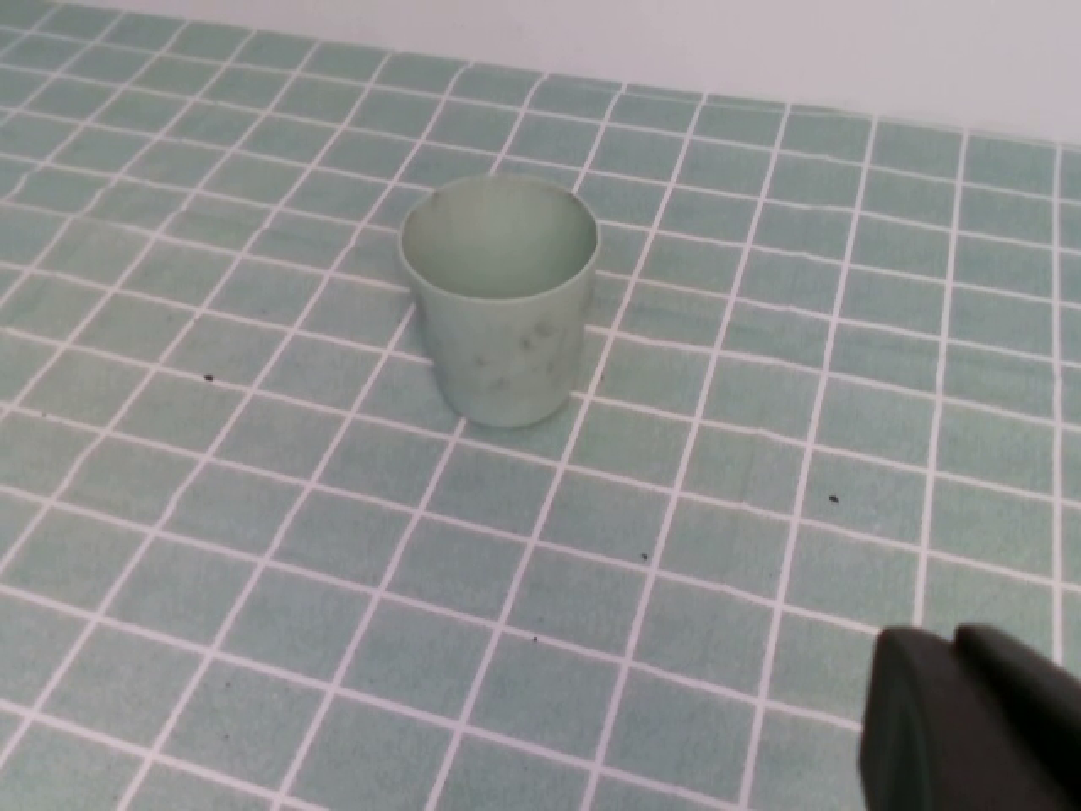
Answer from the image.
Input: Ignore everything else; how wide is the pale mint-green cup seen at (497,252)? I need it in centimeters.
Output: 6.9 centimeters
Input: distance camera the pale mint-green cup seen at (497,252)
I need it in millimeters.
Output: 436 millimeters
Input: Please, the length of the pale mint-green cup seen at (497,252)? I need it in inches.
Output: 4.1 inches
